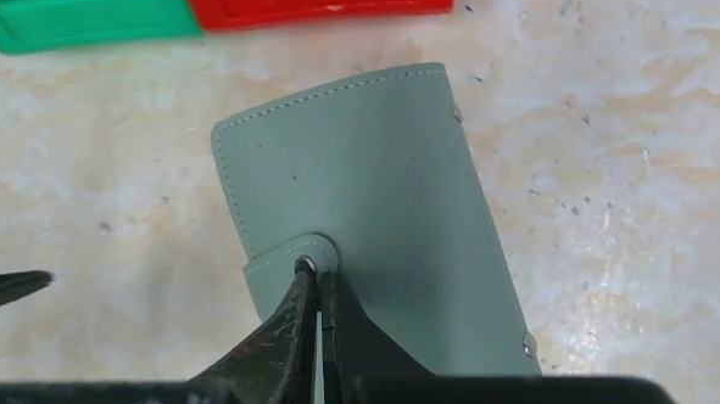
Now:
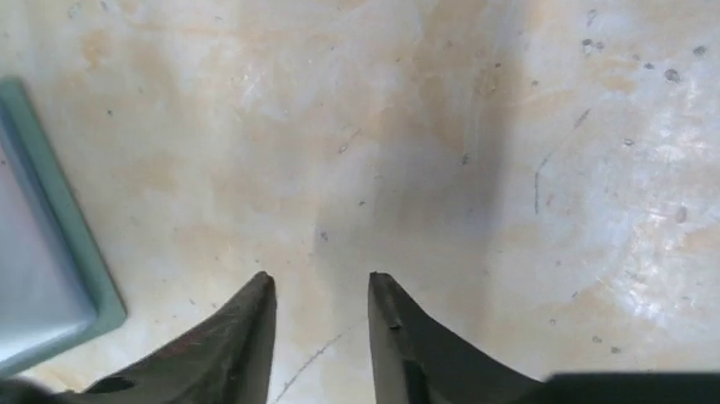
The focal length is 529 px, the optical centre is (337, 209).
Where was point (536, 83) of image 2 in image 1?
[505, 211]
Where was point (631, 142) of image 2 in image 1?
[556, 245]
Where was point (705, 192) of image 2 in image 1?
[595, 273]
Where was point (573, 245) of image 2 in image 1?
[527, 302]
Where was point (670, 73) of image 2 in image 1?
[574, 209]
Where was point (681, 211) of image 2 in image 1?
[584, 283]
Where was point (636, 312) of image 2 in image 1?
[564, 342]
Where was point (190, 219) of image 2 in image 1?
hidden
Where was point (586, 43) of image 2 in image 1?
[531, 191]
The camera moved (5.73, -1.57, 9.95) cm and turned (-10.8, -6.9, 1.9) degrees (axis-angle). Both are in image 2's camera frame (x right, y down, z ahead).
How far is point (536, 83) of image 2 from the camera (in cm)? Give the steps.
In image 1: (505, 211)
Lens distortion: small
Without the rotation = (505, 211) rotated by (10.8, 6.9, -1.9) degrees = (581, 101)
Parallax in x = 581 - 536 = 45 px
Pixels from centre = 581 - 337 = 244 px
Depth = (focal length * move right - pixels from centre * move ahead) / parallax = (529 * 5.73 - 244 * 9.95) / 45 = (3031.17 - 2427.8) / 45 = 603.37 / 45 = 13.4 cm
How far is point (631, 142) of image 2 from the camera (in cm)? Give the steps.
In image 1: (556, 245)
Lens distortion: small
Without the rotation = (556, 245) rotated by (10.8, 6.9, -1.9) degrees = (636, 135)
Parallax in y = 135 - 142 = -7 px, too small to triangulate
Depth by eye ≈ 13.5 cm
